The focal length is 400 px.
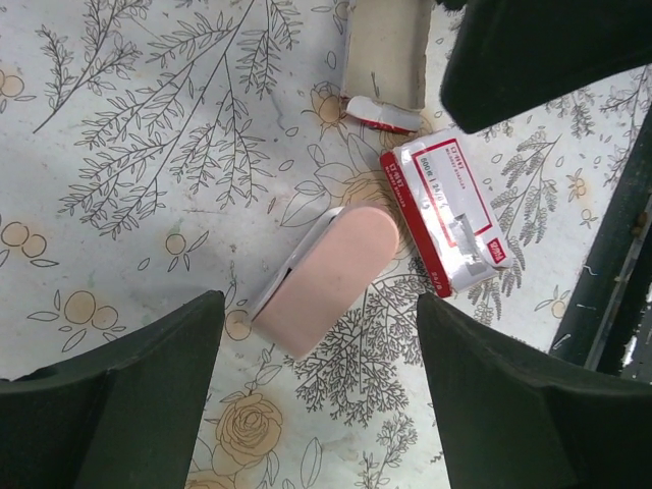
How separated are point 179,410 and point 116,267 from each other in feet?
0.251

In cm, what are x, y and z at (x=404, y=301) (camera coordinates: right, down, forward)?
(3.5, 2.3, 18.0)

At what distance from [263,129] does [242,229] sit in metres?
0.045

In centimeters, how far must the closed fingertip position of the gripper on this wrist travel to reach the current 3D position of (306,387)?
4.5

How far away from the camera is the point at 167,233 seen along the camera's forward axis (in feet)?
0.529

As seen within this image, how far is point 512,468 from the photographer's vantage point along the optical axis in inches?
2.92

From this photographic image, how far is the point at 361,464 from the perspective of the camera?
171mm

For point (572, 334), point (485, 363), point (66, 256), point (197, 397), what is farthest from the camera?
point (572, 334)

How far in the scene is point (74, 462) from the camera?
0.212 feet

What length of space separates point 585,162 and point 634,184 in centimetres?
4.2

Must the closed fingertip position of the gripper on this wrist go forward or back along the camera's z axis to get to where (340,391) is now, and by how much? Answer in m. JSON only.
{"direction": "forward", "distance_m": 0.022}

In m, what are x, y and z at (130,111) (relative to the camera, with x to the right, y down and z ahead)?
(-0.081, -0.057, 0.162)

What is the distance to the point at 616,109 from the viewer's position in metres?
0.213

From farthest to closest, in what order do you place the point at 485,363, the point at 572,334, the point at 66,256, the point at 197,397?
the point at 572,334 > the point at 66,256 > the point at 197,397 > the point at 485,363

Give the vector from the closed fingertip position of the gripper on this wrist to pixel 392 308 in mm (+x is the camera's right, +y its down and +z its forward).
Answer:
(33, 8, 30)

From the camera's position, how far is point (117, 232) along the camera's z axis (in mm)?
157

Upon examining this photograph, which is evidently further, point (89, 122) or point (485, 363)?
point (89, 122)

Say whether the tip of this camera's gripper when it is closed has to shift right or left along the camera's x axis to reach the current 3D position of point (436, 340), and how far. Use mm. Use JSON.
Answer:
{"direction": "right", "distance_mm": 38}

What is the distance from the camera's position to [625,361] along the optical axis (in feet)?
0.664

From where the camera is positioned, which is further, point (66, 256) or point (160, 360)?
point (66, 256)

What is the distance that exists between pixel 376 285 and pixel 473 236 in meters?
0.047

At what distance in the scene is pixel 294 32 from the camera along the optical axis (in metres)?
0.178

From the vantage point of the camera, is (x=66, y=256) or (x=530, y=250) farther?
(x=530, y=250)

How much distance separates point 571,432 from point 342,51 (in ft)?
0.575

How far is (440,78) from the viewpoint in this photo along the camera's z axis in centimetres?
19.2

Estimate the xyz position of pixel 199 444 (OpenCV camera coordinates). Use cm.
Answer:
(-5.2, 7.8, 15.8)
